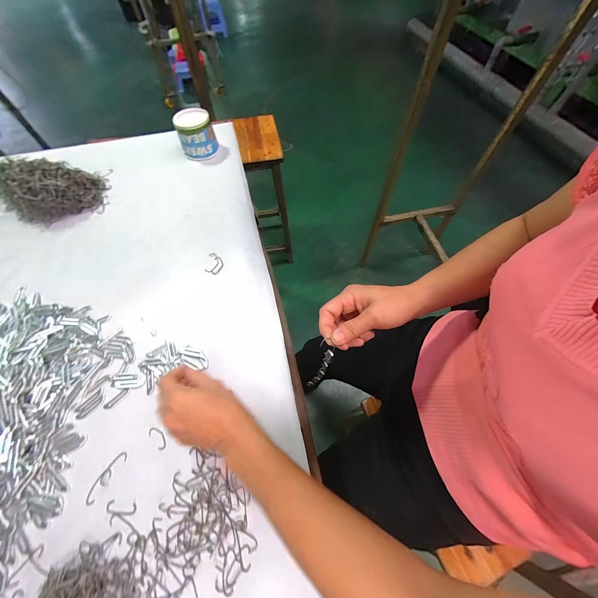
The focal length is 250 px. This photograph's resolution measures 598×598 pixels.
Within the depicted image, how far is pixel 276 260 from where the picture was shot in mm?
1384

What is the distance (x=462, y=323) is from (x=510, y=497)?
198 millimetres

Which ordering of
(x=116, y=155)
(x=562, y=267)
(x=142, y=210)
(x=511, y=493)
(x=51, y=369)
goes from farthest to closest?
(x=116, y=155)
(x=142, y=210)
(x=51, y=369)
(x=511, y=493)
(x=562, y=267)

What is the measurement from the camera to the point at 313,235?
1480mm

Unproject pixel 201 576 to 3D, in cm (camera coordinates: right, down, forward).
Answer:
(-10.4, 29.5, 27.0)

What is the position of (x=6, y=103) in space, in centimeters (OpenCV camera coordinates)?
(-173.1, -115.8, 149.8)

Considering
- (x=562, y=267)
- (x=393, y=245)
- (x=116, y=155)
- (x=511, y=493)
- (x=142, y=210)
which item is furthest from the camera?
(x=393, y=245)

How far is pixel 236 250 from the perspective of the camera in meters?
0.477

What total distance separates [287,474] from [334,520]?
5.0 cm

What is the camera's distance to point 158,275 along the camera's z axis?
458 mm

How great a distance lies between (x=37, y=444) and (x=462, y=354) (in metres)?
0.547

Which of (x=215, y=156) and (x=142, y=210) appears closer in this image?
(x=142, y=210)

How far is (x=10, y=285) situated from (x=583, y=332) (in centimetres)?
75.4

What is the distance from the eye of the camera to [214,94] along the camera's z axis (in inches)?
85.14

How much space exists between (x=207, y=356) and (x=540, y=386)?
0.371 meters

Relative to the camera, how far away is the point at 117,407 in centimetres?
35.3

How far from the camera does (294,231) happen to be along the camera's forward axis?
4.711 feet

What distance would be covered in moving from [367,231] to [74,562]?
5.224 feet

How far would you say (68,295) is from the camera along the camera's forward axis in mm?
436

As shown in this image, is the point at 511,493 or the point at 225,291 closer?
the point at 511,493

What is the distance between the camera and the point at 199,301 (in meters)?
0.433

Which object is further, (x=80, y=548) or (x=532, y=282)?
(x=80, y=548)

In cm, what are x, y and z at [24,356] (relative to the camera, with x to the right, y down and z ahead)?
(-39.6, 8.3, 36.5)
